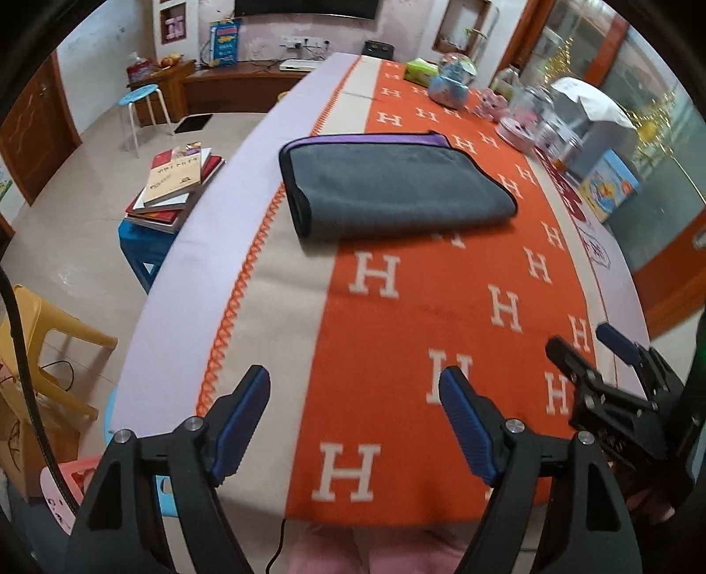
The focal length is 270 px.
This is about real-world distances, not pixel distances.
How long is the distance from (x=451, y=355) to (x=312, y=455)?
14.5 cm

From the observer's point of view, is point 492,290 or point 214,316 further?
point 492,290

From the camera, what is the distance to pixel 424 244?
0.922 feet

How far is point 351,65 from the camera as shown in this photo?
580 mm

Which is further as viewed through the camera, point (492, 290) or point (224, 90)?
point (224, 90)

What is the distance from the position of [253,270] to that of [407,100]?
54.5 cm

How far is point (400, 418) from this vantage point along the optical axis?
0.197 m

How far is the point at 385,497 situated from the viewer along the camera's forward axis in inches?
6.52

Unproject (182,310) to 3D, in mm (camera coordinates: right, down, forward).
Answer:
(-147, 10, 204)

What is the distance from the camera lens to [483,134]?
48.1 cm

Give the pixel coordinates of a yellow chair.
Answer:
(48,335)

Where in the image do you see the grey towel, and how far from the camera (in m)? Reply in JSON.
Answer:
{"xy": [392, 189], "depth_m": 0.293}

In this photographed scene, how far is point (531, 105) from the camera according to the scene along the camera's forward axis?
54.3 cm

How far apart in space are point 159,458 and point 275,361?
0.144 meters

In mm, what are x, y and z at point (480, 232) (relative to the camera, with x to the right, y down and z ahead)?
(164, -85, 310)

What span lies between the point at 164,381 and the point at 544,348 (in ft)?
1.246

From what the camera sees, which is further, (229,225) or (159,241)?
(159,241)

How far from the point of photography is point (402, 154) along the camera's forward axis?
0.342m

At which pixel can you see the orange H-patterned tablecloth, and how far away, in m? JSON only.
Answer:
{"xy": [441, 309], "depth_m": 0.248}

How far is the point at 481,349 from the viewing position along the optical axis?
9.30 inches
